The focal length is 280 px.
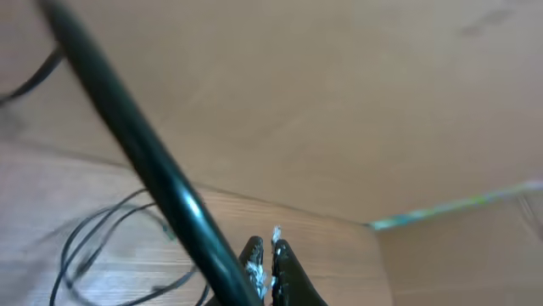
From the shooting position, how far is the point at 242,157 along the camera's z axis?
20.35 inches

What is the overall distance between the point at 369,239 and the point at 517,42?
77.6 centimetres

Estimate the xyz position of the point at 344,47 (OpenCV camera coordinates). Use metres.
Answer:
(0.084, -0.123, 0.319)

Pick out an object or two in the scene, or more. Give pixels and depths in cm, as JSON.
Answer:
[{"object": "tan wall", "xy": [339, 102], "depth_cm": 40.5}]

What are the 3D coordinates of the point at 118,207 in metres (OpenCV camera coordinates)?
(-0.260, 0.091, 0.461)

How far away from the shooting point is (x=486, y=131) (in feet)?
1.68

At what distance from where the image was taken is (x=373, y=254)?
0.95 metres

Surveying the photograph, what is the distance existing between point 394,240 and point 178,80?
3.032ft

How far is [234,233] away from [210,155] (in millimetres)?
198

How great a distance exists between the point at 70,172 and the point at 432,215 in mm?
989

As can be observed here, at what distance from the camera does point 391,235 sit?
98.5cm

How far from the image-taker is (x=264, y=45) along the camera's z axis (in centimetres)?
30.9

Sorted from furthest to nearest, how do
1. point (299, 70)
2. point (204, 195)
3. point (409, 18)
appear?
point (204, 195) > point (299, 70) > point (409, 18)

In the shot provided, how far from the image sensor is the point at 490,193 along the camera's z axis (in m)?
0.81

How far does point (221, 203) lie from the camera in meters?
0.61

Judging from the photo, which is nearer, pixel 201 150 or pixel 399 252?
pixel 201 150

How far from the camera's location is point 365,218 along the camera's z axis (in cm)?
93.1

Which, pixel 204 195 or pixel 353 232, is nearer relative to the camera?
pixel 204 195
